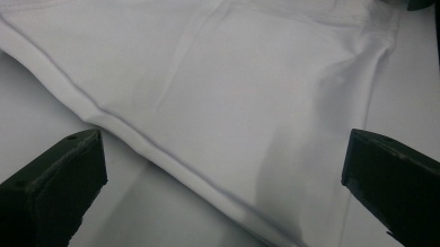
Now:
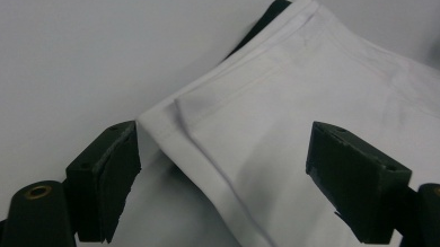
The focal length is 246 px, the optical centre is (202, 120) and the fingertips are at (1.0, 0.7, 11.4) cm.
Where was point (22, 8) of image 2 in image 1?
out of view
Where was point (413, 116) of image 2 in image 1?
[240, 12]
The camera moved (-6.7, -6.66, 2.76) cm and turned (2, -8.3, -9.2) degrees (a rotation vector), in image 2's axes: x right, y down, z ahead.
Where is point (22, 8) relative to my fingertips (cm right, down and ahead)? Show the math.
Match in image 1: out of view, so can't triangulate
Depth by eye ~ 19.1 cm
Right of the camera ~ -14.2 cm
Down from the camera ~ -8.9 cm
From the fingertips = (right, down, depth) - fingertips = (-14.2, -8.9, 19.1) - (1.0, 0.7, 11.4) = (-15.2, -9.6, 7.7) cm
Would closing now pinch that exact spot? no
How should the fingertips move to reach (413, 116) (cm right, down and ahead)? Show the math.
Match in image 1: (240, 12)
Lens distortion: small
With the camera's turn undone = (240, 12) rotated by (-2, 8.3, 9.2) degrees = (293, 29)
Disparity in x = 293 - 413 = -120 px
Pixels from centre = 293 - 202 = 91 px
Depth = (focal length * move right - pixels from centre * move ahead) / disparity = (246 * (-6.7) - 91 * 2.76) / (-120) = (-1648.2 - 251.16) / (-120) = -1899.36 / (-120) = 15.8 cm
Right of the camera ~ 13.8 cm
Down from the camera ~ -0.3 cm
From the fingertips = (right, down, depth) - fingertips = (13.8, -0.3, 15.8) - (1.0, 0.7, 11.4) = (12.8, -1.0, 4.4) cm
Would closing now pinch that exact spot? no
